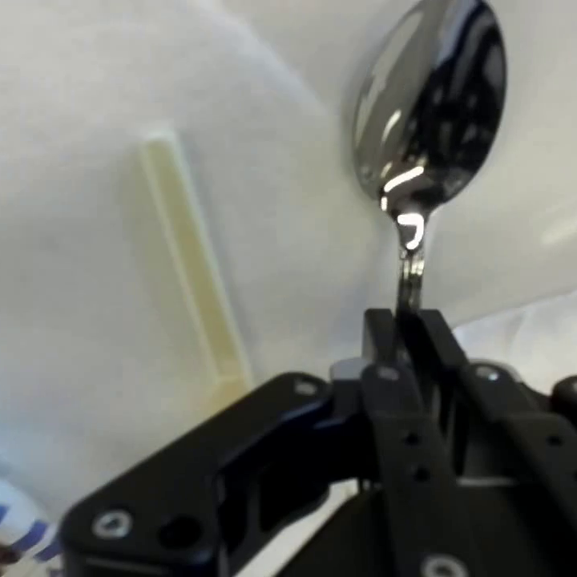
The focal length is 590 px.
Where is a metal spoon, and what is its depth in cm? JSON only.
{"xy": [429, 105], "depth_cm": 13.5}
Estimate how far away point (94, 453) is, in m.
0.20
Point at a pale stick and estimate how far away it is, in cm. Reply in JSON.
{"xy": [193, 256], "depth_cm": 16.0}
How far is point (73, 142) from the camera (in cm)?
13.5
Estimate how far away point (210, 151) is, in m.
0.14
